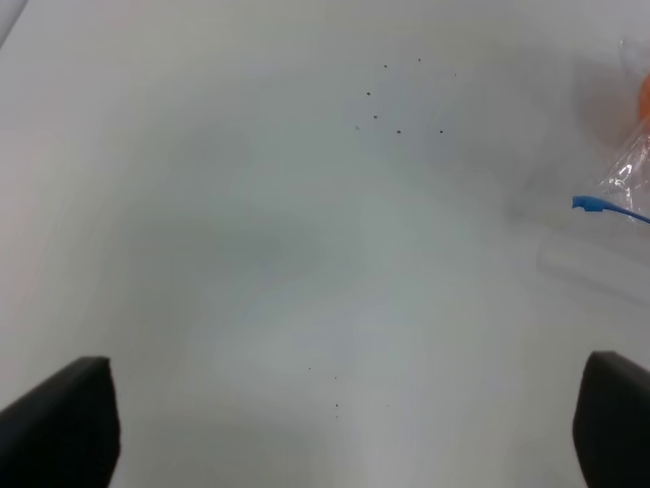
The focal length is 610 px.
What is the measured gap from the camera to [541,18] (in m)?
0.56

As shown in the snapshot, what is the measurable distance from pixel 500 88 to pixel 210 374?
324mm

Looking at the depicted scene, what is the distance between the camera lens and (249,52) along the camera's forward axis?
522 mm

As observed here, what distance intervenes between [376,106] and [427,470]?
0.924ft

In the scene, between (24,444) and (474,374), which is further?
(474,374)

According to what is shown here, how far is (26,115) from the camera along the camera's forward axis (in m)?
0.47

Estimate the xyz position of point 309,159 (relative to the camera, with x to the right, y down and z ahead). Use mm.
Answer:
(-16, -66, 458)

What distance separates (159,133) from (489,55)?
282 mm

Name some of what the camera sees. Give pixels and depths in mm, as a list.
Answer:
- zip strip (598, 206): 438 mm

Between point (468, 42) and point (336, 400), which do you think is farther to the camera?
point (468, 42)

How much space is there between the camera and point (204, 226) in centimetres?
42.2

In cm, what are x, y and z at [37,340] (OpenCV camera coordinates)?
(-17.5, 5.5, 37.0)

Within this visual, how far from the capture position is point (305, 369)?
362mm

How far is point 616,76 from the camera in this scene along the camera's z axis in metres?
0.52

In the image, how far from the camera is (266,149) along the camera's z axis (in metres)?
0.46

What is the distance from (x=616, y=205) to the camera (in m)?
0.44

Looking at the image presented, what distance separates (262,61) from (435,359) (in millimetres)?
292
